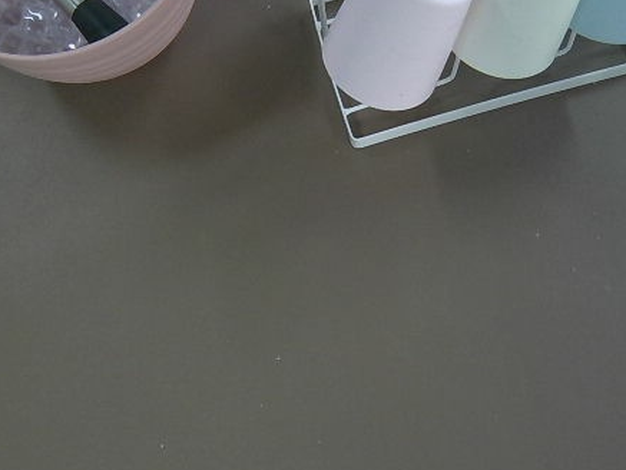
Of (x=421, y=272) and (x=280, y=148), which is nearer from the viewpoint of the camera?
(x=421, y=272)

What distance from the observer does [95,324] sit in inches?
18.66

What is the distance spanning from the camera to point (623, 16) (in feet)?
1.273

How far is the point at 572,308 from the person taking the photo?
1.453ft

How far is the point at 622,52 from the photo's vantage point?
494 mm

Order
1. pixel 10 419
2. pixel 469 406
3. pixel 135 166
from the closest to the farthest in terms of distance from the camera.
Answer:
pixel 469 406
pixel 10 419
pixel 135 166

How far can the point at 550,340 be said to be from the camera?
438mm

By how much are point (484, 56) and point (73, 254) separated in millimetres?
317

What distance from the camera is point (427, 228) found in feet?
1.541

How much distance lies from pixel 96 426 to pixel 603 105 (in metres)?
0.424

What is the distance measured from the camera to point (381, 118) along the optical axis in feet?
1.632

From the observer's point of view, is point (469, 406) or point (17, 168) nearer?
point (469, 406)

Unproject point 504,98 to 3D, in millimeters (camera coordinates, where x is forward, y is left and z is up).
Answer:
(482, -140, 99)

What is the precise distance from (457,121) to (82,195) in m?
0.286

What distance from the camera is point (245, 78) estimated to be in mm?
521

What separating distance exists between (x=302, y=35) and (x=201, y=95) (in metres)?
0.093

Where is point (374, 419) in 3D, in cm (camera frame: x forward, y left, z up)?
(43.5, -4.0, -12.1)

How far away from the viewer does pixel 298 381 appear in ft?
1.468

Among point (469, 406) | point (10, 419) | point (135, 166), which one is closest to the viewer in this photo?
point (469, 406)

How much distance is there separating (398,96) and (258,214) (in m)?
0.145

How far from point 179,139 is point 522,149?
255 millimetres

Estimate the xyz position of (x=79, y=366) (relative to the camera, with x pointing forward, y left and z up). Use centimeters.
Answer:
(46.6, 16.2, -9.1)

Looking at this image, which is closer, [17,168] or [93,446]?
[93,446]
